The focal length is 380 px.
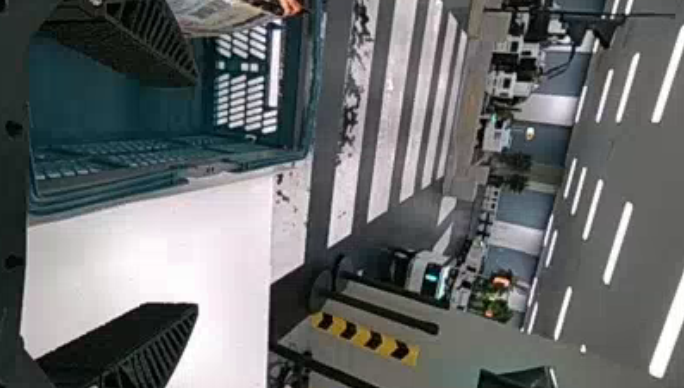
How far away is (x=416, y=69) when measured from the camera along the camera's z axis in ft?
12.39

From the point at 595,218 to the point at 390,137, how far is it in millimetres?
5857

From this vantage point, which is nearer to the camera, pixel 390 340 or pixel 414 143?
pixel 390 340

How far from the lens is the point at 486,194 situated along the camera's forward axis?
14.35 m

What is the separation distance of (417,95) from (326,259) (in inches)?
85.64

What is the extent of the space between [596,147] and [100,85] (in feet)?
33.66

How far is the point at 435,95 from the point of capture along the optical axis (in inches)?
184.13

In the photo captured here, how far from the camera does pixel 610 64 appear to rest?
357.20 inches

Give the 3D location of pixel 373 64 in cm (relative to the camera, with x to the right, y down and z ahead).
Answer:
(23.2, -97.2, 280.4)

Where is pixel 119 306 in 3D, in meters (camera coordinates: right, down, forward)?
(-0.264, 0.133, 0.438)

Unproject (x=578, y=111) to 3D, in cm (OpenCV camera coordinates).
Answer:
(810.2, -284.9, 1278.4)

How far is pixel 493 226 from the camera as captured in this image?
1443.8cm

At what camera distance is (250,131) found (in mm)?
474

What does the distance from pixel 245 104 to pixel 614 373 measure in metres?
3.08

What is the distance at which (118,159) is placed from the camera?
1.026ft

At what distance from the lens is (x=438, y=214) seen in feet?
22.34

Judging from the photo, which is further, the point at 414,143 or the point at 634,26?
the point at 634,26

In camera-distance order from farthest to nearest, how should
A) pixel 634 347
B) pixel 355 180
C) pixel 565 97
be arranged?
1. pixel 565 97
2. pixel 634 347
3. pixel 355 180

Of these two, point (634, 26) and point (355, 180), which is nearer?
point (355, 180)

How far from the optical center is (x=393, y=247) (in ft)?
14.66

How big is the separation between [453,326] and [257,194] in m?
2.59

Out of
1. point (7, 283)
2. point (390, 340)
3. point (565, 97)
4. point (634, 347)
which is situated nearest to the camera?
point (7, 283)

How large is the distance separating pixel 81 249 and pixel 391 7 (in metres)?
3.02
